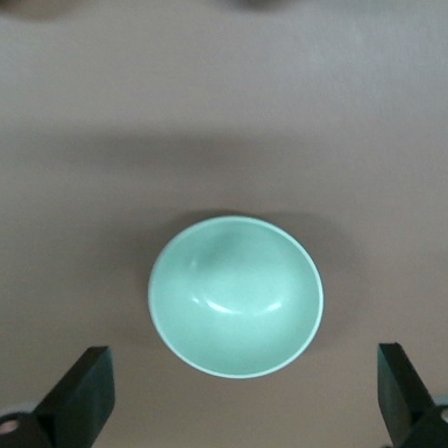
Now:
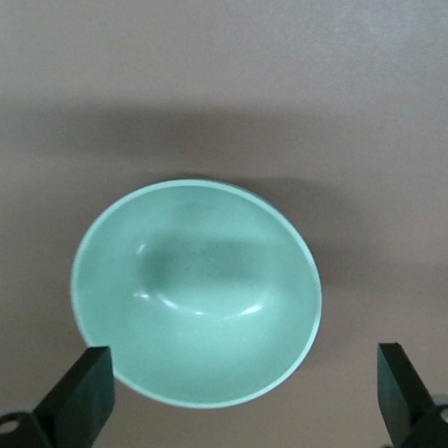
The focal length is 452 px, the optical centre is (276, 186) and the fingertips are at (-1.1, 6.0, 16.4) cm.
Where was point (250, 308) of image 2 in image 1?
[271, 308]
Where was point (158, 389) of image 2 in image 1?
[207, 365]
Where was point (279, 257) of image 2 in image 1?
[290, 268]
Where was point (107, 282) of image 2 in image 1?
[170, 290]
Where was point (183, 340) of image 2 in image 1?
[223, 332]
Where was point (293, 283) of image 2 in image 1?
[302, 288]
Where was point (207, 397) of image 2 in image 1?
[242, 370]
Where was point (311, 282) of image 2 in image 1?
[315, 287]
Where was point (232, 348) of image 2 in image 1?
[258, 337]
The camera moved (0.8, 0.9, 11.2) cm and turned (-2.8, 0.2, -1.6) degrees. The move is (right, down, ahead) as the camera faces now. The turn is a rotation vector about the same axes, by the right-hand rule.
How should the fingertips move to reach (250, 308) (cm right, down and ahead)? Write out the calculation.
Same point in image 1: (271, 308)
Lens distortion: small
Without the rotation = (271, 308) rotated by (2.8, -0.2, 1.6) degrees = (266, 284)
Shift in y = 284 - 308 = -24 px
Pixels from centre = 284 - 186 = 98 px
Depth = (focal length * move down - pixels from centre * move ahead) / shift = (452 * 0.9 - 98 * 11.2) / (-24) = (406.8 - 1097.6) / (-24) = -690.8 / (-24) = 28.8 cm
Right of the camera = (x - centre x) * depth / focal length = (250 - 276) * 28.8 / 452 = -1.7 cm
Down from the camera = (y - centre y) * depth / focal length = (308 - 186) * 28.8 / 452 = 7.8 cm
From the fingertips = (right, down, depth) - fingertips = (-1.7, 7.8, 28.8) - (-1.1, 6.0, 16.4) = (-0.6, 1.8, 12.4) cm
Would the fingertips close on that exact spot? no
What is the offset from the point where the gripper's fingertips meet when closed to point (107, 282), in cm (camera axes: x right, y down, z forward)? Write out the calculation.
Same point in image 1: (170, 290)
Lens distortion: small
Without the rotation = (170, 290) rotated by (2.8, -0.2, 1.6) degrees = (167, 264)
Shift in x = 167 - 107 = 60 px
Pixels from centre = 167 - 276 = -109 px
Depth = (focal length * move right - pixels from centre * move ahead) / shift = (452 * 0.8 - (-109) * 11.2) / 60 = (361.6 - (-1220.8)) / 60 = 1582.4 / 60 = 26.4 cm
Right of the camera = (x - centre x) * depth / focal length = (107 - 276) * 26.4 / 452 = -9.9 cm
Down from the camera = (y - centre y) * depth / focal length = (282 - 186) * 26.4 / 452 = 5.6 cm
From the fingertips = (right, down, depth) - fingertips = (-9.9, 5.6, 26.4) - (-1.1, 6.0, 16.4) = (-8.8, -0.4, 10.0) cm
Would the fingertips close on that exact spot? no
